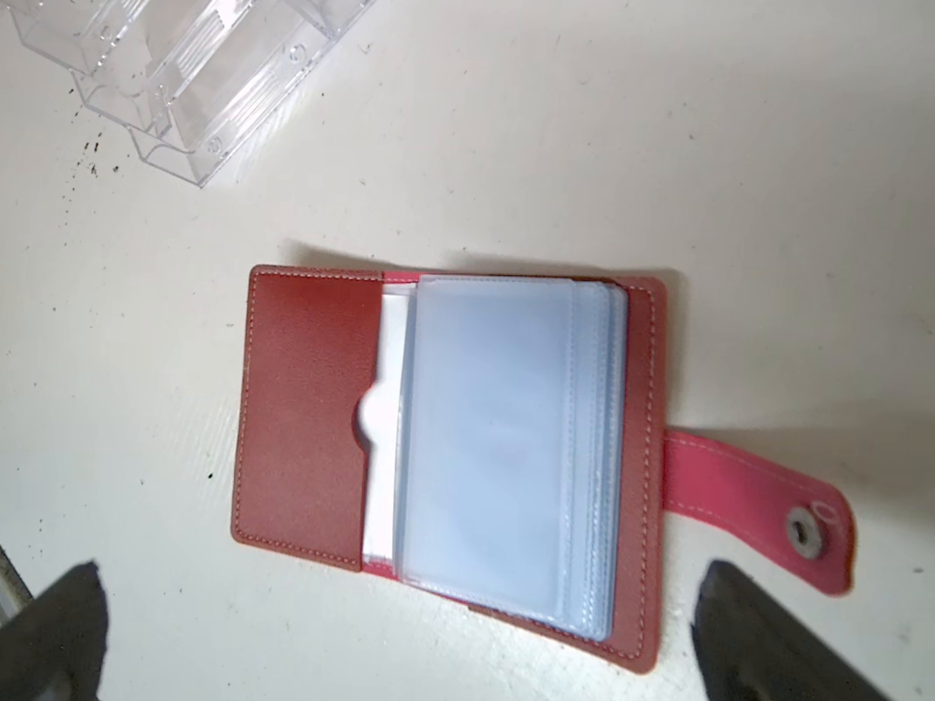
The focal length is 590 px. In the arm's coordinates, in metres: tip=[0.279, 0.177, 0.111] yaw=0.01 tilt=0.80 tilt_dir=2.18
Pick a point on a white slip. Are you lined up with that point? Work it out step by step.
White slip: pixel (380, 482)
Going straight down, the gripper lands at: (552, 502)
Offset right in the image ≈ -0.060 m
Offset up in the image ≈ 0.001 m
Image right, in the arm's axes = (cos(yaw), sin(yaw)) = (cos(0.01), sin(0.01)) = (1.000, 0.010)
Image up, in the arm's axes = (-sin(yaw), cos(yaw)) = (-0.010, 1.000)
Move = offset right · image right + offset up · image up = -0.060 · (1.000, 0.010) + 0.001 · (-0.010, 1.000) = (-0.060, 0.000) m
New position = tip + move = (0.279, 0.177) + (-0.060, 0.000) = (0.219, 0.177) m
Distance to move = √((-0.060)² + 0.000²) = 0.060 m
Lined up (within 0.02 m)? 0.060 ≥ 0.02, so no
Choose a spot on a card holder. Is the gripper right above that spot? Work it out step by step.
Card holder: pixel (301, 425)
Going straight down, the gripper lands at: (552, 502)
Offset right in the image ≈ -0.093 m
Offset up in the image ≈ 0.017 m
Image right, in the arm's axes = (cos(yaw), sin(yaw)) = (cos(0.01), sin(0.01)) = (1.000, 0.010)
Image up, in the arm's axes = (-sin(yaw), cos(yaw)) = (-0.010, 1.000)
Move = offset right · image right + offset up · image up = -0.093 · (1.000, 0.010) + 0.017 · (-0.010, 1.000) = (-0.093, 0.016) m
New position = tip + move = (0.279, 0.177) + (-0.093, 0.016) = (0.186, 0.193) m
Distance to move = √((-0.093)² + 0.016²) = 0.094 m
Lined up (within 0.02 m)? 0.094 ≥ 0.02, so no
